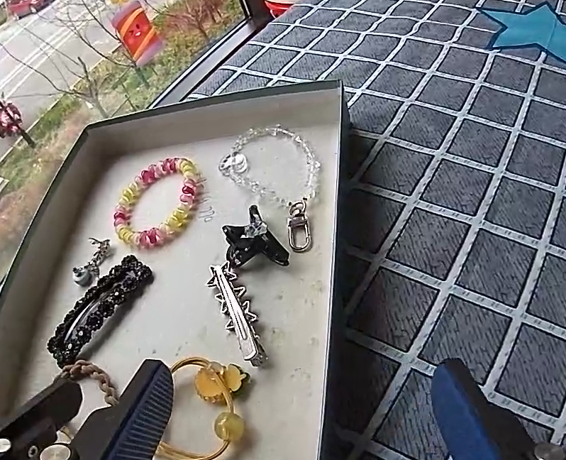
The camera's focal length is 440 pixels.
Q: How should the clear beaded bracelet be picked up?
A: Gently, by its metal clasp
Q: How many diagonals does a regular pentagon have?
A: Five
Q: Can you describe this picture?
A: A shallow box of bracelets, hair ties and hair clips sits by a window next to a dark cloth with a pale grid pattern, with a gripper's jaws at the bottom edge.
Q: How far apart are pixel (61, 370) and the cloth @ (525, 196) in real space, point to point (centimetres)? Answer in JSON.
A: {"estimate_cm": 28.6}
